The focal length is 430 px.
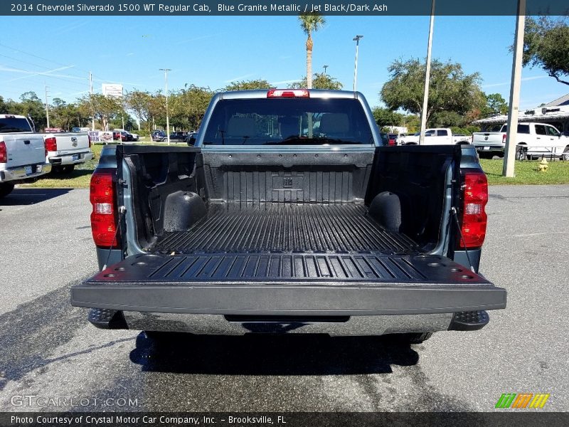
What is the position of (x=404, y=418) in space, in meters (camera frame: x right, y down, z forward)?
(0.70, 1.19, 2.47)

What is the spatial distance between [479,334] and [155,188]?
2867 mm

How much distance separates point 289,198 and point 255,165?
49 cm

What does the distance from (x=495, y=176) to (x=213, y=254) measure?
14.5 metres

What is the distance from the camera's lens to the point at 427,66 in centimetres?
2295

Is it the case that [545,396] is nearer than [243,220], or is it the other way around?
[545,396]

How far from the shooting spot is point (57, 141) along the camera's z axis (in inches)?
507

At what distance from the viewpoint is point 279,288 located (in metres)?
2.06

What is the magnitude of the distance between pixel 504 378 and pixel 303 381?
4.46 feet

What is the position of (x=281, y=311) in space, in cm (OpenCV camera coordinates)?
(-2, 48, 208)

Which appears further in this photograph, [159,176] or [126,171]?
[159,176]

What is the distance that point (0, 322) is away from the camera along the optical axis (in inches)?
147

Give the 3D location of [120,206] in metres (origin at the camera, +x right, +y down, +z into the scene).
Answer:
(-0.98, -0.04, 2.55)

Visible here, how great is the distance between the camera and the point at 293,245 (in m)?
2.96

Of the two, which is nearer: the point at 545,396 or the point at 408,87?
the point at 545,396

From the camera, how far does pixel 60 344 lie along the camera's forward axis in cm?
333

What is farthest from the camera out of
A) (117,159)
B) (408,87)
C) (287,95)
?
(408,87)

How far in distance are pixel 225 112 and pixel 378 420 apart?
3.33 meters

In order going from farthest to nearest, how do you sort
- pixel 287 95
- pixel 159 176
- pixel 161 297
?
pixel 287 95, pixel 159 176, pixel 161 297

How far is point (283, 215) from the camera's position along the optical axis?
3924 millimetres

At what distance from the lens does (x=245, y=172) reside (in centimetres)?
430

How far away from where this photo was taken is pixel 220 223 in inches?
141

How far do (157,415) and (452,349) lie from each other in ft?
7.27
